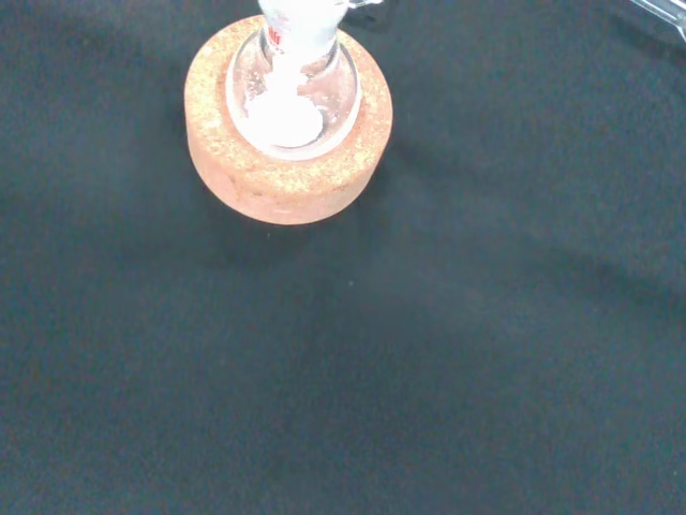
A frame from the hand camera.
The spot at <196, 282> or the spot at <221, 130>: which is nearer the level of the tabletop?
the spot at <196, 282>
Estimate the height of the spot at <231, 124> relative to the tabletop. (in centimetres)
3.1 cm
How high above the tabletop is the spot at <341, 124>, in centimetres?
3.1 cm
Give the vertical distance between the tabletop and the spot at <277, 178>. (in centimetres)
2.7 cm
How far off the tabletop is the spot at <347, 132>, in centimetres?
2.9 cm
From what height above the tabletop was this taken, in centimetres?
24.0 cm
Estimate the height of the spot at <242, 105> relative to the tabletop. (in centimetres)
3.4 cm
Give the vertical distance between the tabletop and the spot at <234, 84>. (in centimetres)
3.5 cm
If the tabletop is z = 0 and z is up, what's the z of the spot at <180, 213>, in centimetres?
0.0 cm
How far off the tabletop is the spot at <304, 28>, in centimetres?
8.1 cm
